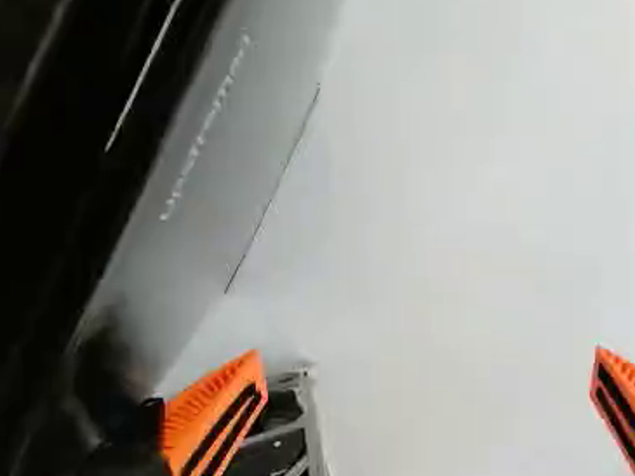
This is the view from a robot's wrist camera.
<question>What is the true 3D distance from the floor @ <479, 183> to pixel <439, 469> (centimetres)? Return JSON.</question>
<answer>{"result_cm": 71.4}</answer>
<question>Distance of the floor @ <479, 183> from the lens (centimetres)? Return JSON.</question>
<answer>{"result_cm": 91.7}</answer>
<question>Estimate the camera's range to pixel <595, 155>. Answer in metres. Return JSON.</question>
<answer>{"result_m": 0.931}</answer>
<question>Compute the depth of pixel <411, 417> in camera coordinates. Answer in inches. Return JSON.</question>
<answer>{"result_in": 37.2}</answer>
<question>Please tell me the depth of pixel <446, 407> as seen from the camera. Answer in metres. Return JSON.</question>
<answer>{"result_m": 0.949}</answer>
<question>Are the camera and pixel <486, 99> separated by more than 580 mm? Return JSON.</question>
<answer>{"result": true}</answer>
